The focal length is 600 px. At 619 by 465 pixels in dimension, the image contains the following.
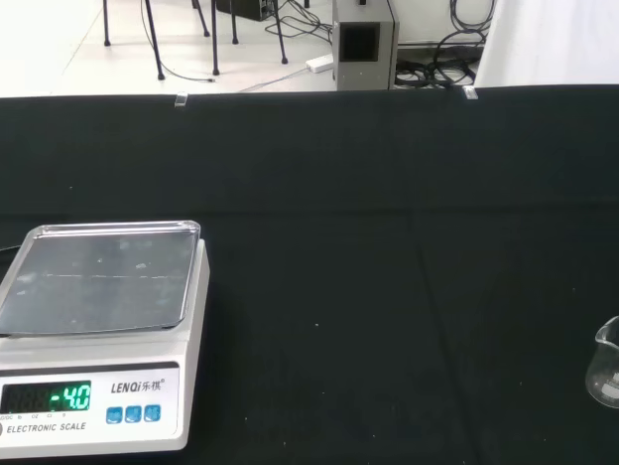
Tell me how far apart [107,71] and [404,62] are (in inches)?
52.32

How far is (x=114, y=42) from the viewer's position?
297.3 centimetres

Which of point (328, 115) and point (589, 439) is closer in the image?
point (589, 439)

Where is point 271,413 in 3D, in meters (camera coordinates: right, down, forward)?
(-0.036, 0.172, 0.576)

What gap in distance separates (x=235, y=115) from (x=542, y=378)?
0.635 metres

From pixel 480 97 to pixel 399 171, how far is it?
280 millimetres

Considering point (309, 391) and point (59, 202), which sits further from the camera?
point (59, 202)

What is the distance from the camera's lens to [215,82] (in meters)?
2.660

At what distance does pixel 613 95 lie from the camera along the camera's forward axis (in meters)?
1.061

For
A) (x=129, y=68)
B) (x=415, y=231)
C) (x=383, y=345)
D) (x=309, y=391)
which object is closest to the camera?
(x=309, y=391)

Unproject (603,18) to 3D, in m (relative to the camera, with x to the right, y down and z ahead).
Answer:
(0.646, -0.471, 1.342)

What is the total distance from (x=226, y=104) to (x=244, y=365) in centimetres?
55.4

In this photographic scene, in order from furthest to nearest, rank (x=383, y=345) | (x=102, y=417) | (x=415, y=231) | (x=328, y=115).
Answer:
(x=328, y=115) → (x=415, y=231) → (x=383, y=345) → (x=102, y=417)

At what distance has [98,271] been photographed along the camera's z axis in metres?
0.618

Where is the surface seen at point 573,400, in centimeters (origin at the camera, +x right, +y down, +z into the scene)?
(25.4, 16.2, 58.5)

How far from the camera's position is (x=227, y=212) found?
0.812 metres

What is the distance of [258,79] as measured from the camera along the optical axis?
2.687m

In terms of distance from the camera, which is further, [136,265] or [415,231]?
[415,231]

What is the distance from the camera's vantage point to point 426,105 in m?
1.036

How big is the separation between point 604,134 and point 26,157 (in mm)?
888

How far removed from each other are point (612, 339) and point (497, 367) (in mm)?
110

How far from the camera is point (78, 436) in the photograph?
0.520 metres

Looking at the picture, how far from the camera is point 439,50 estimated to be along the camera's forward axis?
8.939 feet
